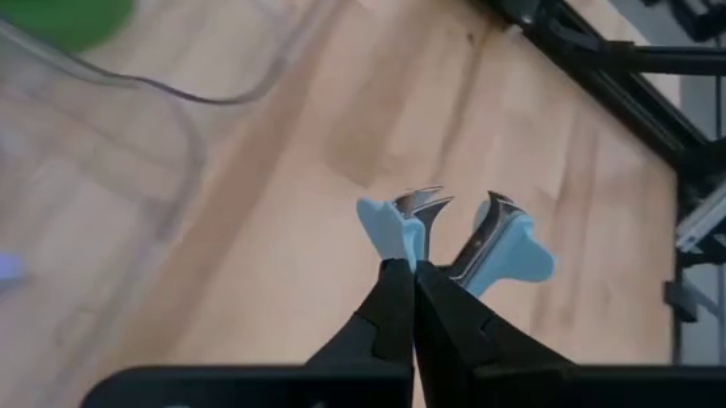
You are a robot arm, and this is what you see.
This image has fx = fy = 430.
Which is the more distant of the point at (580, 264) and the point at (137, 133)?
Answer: The point at (580, 264)
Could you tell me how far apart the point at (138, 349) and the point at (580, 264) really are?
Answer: Approximately 37.6 cm
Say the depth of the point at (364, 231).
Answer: Approximately 30.5 cm
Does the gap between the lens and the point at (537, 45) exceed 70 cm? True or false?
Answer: False
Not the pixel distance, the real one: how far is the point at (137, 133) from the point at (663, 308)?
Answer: Approximately 52.5 cm
